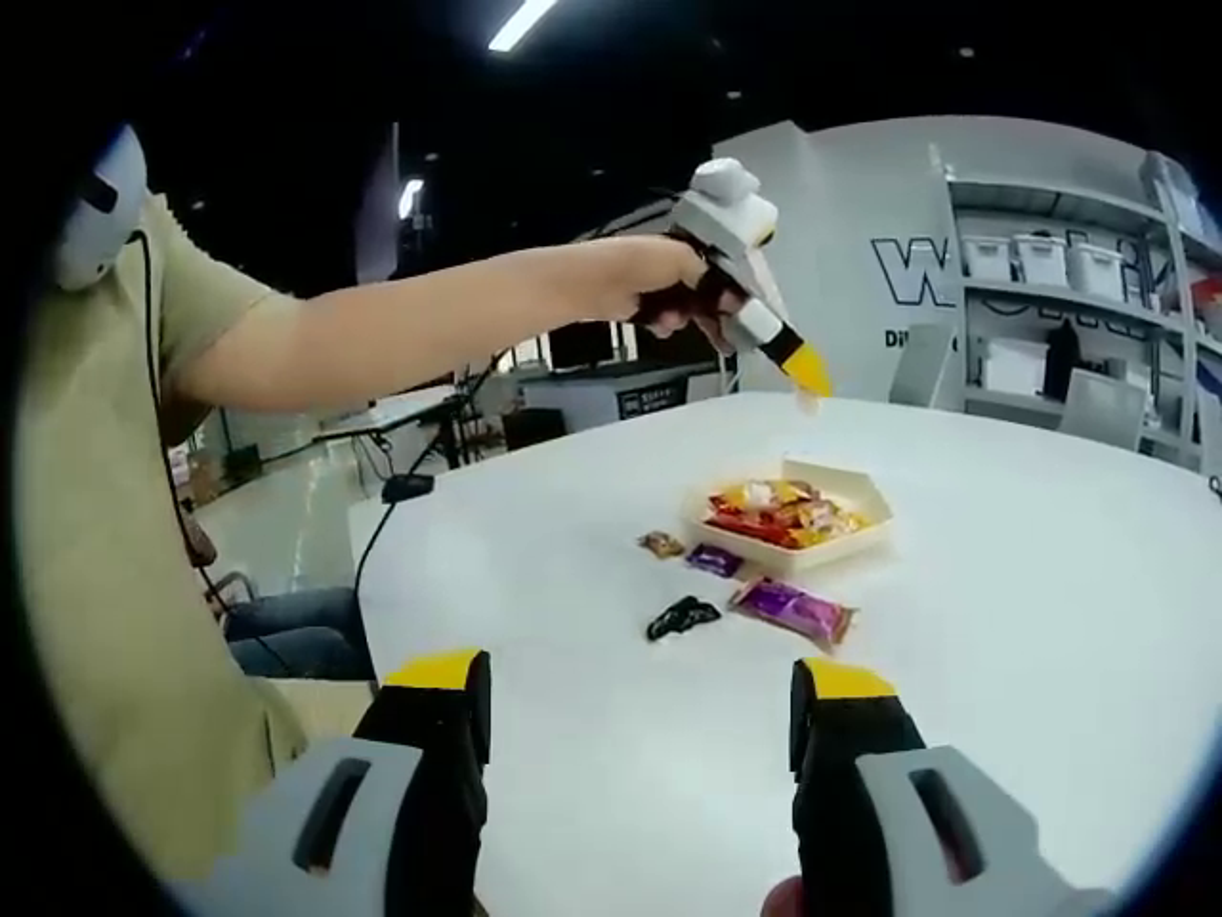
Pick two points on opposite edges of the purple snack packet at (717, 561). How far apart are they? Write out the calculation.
Actual size ≈ 4.0 cm
Edge pixels: (692, 552), (737, 568)
Size in pixels = sqrt((737 - 692)^2 + (568 - 552)^2) = 48 px
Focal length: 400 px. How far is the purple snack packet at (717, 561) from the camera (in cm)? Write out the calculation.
Distance from the camera = focal length * actual size / size in pixels = 400 * 4.0 / 48 = 33.3 cm
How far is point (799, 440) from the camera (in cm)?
66.8
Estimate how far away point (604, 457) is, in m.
0.68
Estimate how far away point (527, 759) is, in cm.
16.4
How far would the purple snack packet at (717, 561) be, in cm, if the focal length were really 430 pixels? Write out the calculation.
Distance from the camera = focal length * actual size / size in pixels = 430 * 4.0 / 48 = 35.8 cm
